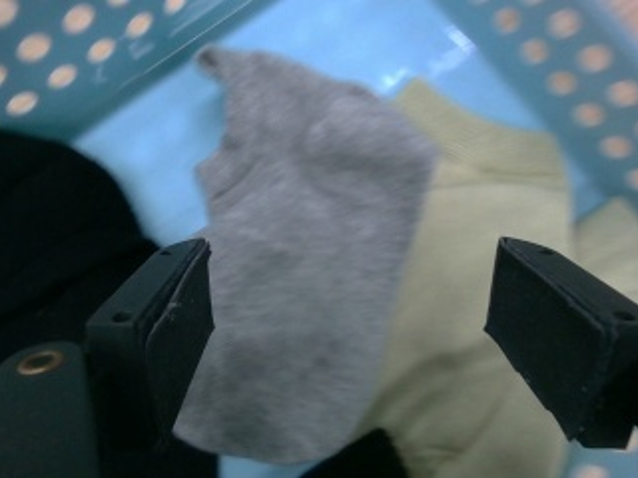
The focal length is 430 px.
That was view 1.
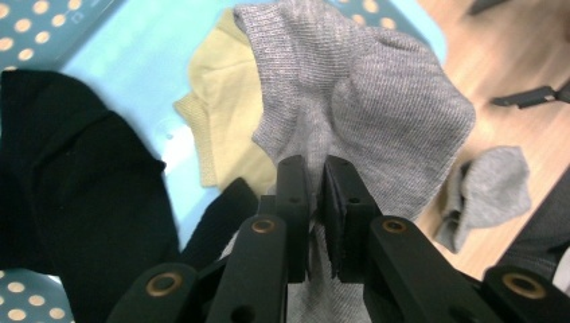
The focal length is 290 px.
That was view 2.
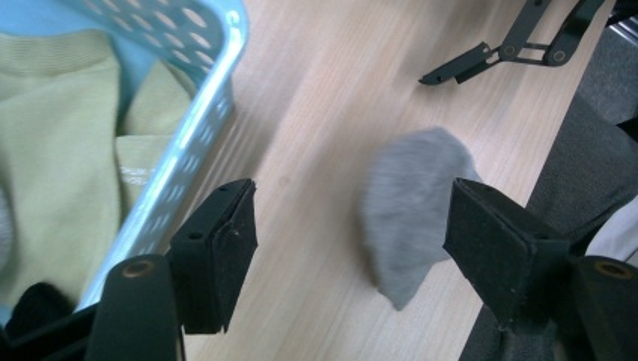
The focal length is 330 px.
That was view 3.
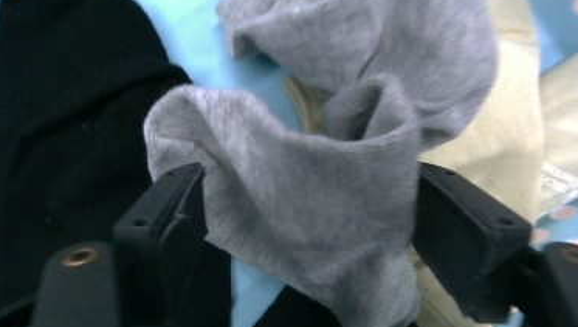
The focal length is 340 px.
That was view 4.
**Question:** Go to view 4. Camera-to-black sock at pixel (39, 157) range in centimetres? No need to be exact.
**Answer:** 11 centimetres

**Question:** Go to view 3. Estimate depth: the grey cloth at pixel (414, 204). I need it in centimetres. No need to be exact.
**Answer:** 20 centimetres

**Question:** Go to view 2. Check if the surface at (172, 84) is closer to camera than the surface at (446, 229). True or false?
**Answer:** true

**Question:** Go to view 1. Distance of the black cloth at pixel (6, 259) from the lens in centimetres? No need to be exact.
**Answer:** 13 centimetres

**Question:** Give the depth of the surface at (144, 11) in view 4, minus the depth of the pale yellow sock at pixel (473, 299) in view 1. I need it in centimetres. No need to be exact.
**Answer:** -2 centimetres

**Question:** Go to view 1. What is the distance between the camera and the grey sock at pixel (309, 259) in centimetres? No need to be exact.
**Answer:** 14 centimetres

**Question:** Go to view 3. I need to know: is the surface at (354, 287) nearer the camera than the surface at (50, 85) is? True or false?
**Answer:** false

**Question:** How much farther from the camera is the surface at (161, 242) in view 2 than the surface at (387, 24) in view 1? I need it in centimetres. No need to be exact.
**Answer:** 4 centimetres

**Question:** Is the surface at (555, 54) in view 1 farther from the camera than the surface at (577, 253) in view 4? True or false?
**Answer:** true

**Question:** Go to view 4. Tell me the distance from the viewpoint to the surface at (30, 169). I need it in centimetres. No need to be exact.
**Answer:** 11 centimetres

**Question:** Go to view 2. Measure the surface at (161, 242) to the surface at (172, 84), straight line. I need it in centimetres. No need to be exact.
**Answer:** 12 centimetres

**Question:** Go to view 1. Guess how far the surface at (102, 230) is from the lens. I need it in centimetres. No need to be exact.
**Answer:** 14 centimetres

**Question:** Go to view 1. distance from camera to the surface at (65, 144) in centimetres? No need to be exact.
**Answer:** 14 centimetres

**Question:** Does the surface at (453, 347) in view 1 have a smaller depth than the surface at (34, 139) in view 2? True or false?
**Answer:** true

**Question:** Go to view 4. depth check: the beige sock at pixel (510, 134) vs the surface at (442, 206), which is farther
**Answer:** the beige sock at pixel (510, 134)

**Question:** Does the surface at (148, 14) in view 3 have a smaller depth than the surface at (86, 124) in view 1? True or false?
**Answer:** true

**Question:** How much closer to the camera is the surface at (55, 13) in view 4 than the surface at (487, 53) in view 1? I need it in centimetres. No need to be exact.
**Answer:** 5 centimetres

